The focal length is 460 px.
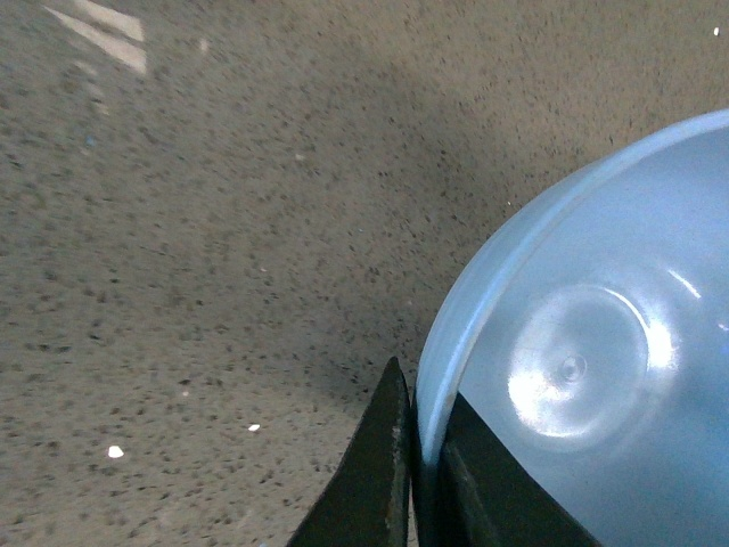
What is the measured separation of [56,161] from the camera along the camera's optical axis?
0.520ft

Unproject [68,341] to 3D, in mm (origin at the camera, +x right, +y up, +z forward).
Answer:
(-97, -20, 149)

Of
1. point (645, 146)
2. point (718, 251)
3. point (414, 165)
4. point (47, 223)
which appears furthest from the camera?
point (414, 165)

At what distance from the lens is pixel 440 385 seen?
0.247 ft

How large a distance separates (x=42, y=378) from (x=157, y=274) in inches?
1.89

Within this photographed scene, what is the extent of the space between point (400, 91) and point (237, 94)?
0.078m

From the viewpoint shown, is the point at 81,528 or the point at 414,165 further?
the point at 414,165

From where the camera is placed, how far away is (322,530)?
5.7 cm

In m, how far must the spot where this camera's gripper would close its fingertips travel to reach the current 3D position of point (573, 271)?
0.065

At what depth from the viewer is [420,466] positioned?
0.253ft

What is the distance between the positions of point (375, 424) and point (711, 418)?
12.6cm

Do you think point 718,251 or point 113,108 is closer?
point 718,251

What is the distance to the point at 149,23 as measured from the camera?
182mm

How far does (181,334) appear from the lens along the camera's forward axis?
0.161 metres

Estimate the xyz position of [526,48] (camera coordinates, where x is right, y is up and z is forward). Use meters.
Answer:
(0.093, 0.133, 0.258)

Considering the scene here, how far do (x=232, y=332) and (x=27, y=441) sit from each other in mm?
70

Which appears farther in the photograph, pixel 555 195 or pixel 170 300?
pixel 170 300

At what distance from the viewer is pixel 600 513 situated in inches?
5.36

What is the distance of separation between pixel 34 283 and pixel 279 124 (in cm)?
10.8

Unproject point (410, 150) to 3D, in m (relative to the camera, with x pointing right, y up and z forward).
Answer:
(0.022, 0.061, 0.214)

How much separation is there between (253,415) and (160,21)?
6.36 inches

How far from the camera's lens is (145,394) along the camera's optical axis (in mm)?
153

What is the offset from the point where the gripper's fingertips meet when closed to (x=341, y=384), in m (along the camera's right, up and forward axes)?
(-0.018, -0.019, 0.076)

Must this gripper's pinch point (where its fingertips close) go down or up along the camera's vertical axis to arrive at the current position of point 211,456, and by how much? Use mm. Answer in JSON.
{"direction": "down", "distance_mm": 40}

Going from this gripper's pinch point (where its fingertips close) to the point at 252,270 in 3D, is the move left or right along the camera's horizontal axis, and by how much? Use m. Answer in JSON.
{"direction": "left", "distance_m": 0.052}

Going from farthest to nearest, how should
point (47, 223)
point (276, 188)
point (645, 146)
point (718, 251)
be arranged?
point (276, 188) > point (47, 223) > point (718, 251) > point (645, 146)

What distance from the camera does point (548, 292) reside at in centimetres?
13.4
